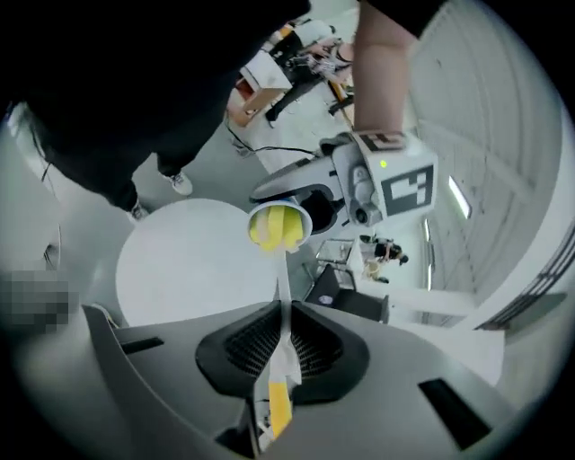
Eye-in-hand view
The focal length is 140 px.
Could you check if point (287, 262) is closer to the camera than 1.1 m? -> No.
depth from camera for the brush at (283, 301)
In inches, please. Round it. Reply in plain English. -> The distance from the camera to the brush at (283, 301) is 4 in.
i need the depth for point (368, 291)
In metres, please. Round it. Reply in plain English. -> Point (368, 291) appears at a camera distance of 1.77 m.
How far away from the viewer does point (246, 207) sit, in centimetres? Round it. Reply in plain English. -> Seen from the camera, point (246, 207) lies at a depth of 124 cm.
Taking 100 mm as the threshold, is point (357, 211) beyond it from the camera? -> Yes.
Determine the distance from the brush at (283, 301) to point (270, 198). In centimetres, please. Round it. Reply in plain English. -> A straight line from the brush at (283, 301) to point (270, 198) would be 10 cm long.
